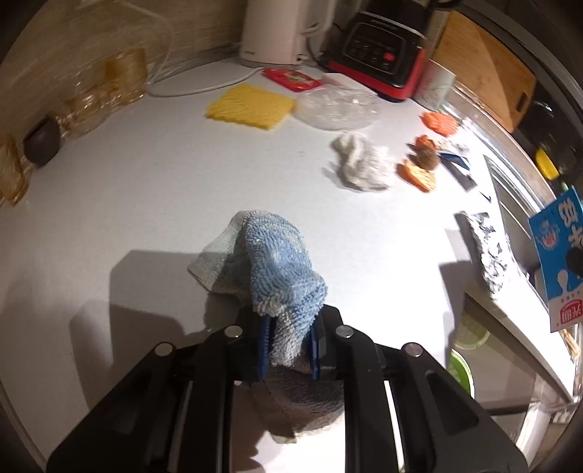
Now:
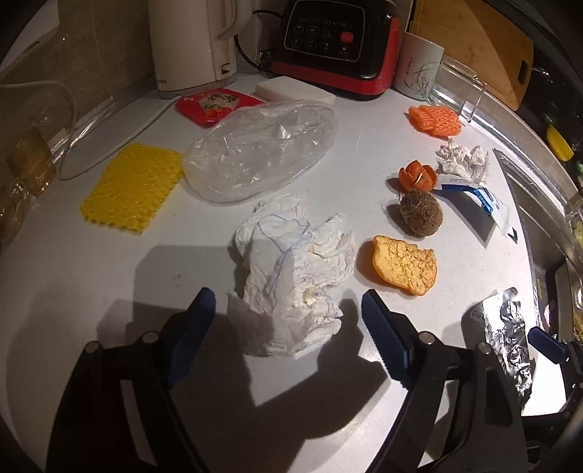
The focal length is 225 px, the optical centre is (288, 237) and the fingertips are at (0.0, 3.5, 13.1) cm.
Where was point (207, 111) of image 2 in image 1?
[293, 81]
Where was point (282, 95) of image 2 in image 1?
[343, 84]
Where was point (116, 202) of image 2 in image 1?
[245, 111]
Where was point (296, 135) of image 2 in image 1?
[364, 105]
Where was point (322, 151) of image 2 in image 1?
[374, 119]
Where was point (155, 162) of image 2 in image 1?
[272, 98]
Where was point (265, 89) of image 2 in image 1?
[331, 78]
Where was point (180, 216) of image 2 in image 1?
[295, 128]
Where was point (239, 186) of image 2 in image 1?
[335, 121]
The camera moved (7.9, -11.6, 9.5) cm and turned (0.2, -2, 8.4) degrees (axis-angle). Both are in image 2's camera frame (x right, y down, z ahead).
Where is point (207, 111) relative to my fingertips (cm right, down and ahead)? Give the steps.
Match in image 1: (293, 81)
Lens distortion: too large to triangulate
Depth ≈ 23.1 cm
Right of the camera ≈ -9.8 cm
Down from the camera ≈ -15.4 cm
From the fingertips = (right, down, depth) − fingertips = (-9.8, -15.4, 23.1) − (0.0, 3.5, 13.1) = (-9.8, -18.9, 10.0) cm
Would the fingertips close on that exact spot? no
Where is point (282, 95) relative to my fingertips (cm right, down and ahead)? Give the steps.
Match in image 1: (343, 84)
Lens distortion: too large to triangulate
Depth ≈ 24.0 cm
Right of the camera ≈ -0.7 cm
Down from the camera ≈ -17.7 cm
From the fingertips = (right, down, depth) − fingertips = (-0.7, -17.7, 24.0) − (0.0, 3.5, 13.1) = (-0.7, -21.2, 10.9) cm
Would the fingertips close on that exact spot? no
